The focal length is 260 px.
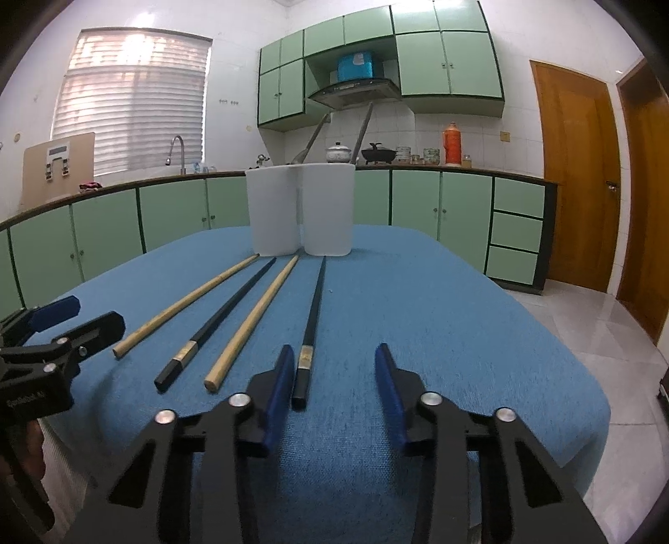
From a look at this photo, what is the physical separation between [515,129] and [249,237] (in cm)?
234.7

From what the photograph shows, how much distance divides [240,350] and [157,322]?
8.5 cm

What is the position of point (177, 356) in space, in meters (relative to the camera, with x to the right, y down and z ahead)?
(-0.092, 0.042, 0.127)

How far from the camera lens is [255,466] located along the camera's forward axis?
7.5cm

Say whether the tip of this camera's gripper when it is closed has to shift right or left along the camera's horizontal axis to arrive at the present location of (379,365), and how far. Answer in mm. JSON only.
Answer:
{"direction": "right", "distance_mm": 20}

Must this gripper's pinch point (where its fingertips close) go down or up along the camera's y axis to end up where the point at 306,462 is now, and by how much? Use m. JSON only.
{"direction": "down", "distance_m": 0.029}

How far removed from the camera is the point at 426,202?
1668 mm

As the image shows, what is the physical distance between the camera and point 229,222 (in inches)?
68.26

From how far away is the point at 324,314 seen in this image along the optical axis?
7.47 inches

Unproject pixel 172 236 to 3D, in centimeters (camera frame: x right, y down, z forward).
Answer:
(-101.9, -30.7, 136.8)

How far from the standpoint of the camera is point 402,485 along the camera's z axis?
0.221 ft

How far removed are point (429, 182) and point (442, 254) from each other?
4.912 feet

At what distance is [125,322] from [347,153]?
2.325 metres

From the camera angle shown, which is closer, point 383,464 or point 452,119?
point 383,464

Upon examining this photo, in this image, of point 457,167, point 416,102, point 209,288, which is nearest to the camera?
point 209,288

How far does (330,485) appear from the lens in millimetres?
69

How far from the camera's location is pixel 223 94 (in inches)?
72.43

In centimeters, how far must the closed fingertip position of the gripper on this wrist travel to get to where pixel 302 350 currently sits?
2.2

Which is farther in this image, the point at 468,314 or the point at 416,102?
the point at 416,102

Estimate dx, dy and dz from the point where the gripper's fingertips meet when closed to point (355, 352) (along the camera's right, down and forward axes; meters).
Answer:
(0.011, 0.002, 0.016)

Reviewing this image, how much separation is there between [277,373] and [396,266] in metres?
0.235

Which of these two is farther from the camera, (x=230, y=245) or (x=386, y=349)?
(x=230, y=245)

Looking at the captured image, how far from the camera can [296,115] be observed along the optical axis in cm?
208.4

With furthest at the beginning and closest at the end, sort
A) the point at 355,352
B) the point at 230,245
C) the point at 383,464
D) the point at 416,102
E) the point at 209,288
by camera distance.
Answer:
the point at 416,102
the point at 230,245
the point at 209,288
the point at 355,352
the point at 383,464

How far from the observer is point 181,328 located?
16.8 centimetres

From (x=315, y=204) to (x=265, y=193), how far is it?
0.070 m

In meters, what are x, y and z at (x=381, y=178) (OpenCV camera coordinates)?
(0.352, -0.794, 1.781)
